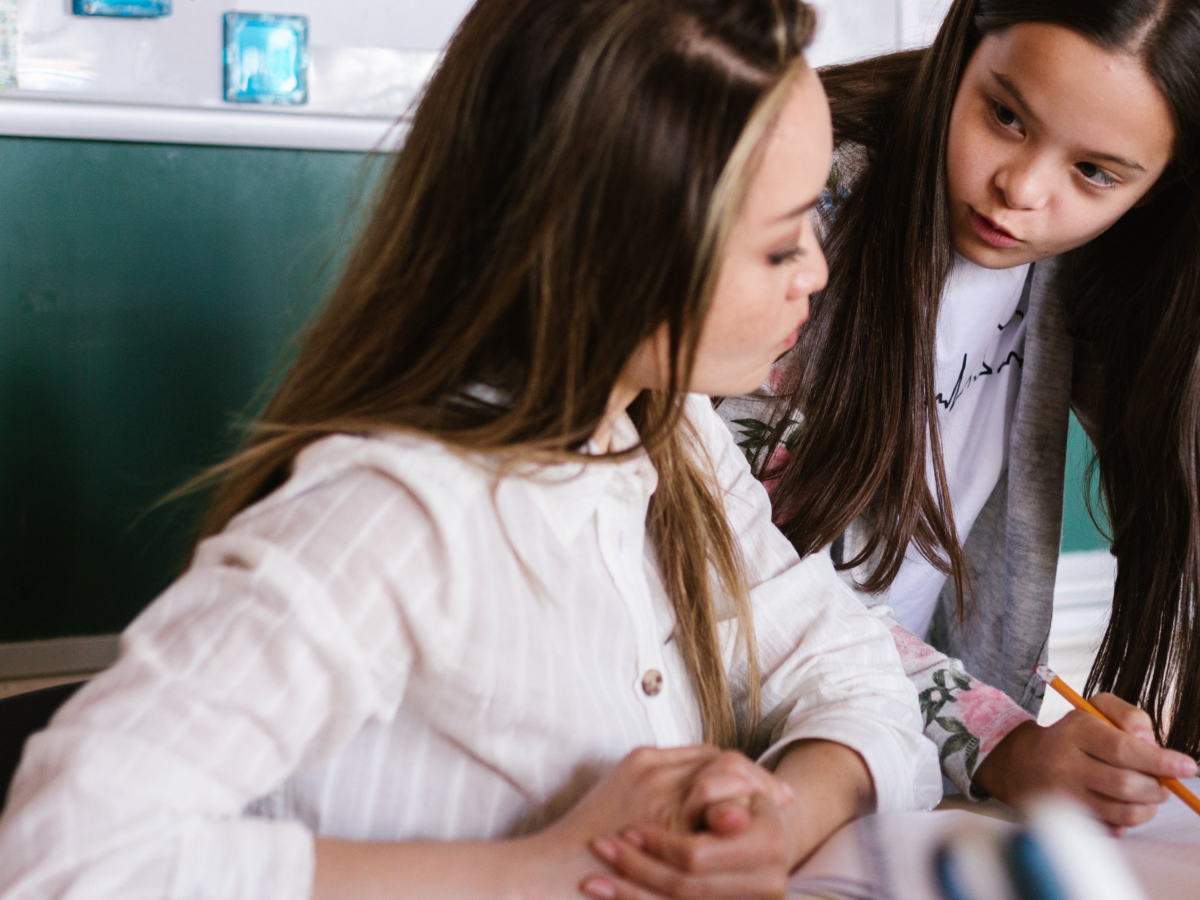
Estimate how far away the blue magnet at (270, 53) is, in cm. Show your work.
Opposite edges: (265, 12), (265, 104)
Physical span ≈ 8.3 cm
Apparent span = 104 − 12 = 92 px
Focal length ≈ 1650 px
Distance from the camera = focal length × physical span / apparent span = 1650 × 8.3 / 92 = 148.9 cm
